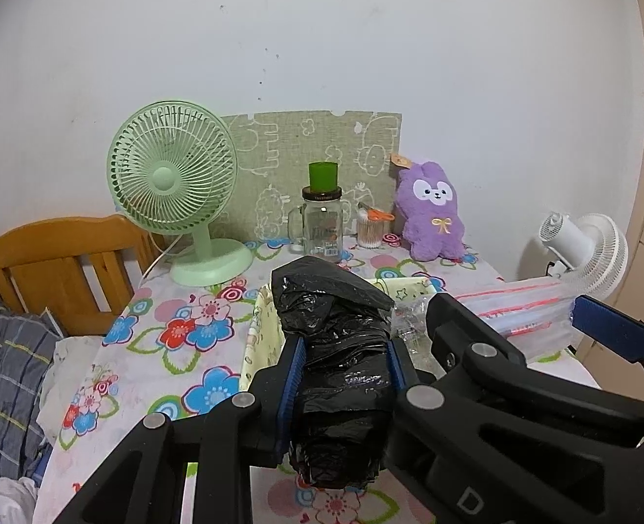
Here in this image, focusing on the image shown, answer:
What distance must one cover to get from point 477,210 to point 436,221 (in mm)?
236

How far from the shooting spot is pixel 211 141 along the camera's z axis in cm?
38.2

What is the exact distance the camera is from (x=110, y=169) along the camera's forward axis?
36.5 cm

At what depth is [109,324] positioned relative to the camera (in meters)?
0.699

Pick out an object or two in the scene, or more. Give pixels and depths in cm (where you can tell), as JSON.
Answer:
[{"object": "crumpled black bag", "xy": [339, 354], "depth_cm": 10.4}, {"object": "table", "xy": [178, 354], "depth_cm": 36.4}, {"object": "yellow bin", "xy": [255, 345], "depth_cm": 25.5}, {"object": "clear pack", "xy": [520, 310]}]

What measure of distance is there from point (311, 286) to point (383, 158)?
1.881 feet

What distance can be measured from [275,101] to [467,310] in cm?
59.0

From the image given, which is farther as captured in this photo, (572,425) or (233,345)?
(233,345)

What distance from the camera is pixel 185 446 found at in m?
0.062

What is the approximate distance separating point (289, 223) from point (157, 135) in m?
0.370

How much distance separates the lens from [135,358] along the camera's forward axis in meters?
0.349

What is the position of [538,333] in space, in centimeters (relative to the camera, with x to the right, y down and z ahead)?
(10.3, 3.4, 11.4)

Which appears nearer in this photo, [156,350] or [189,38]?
[156,350]

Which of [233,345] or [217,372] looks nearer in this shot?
[217,372]

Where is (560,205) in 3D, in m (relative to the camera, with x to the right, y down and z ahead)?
(0.743, -0.183, 0.713)

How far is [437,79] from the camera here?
0.544 metres

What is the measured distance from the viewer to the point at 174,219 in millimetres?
423

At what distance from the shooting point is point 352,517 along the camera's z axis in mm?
184
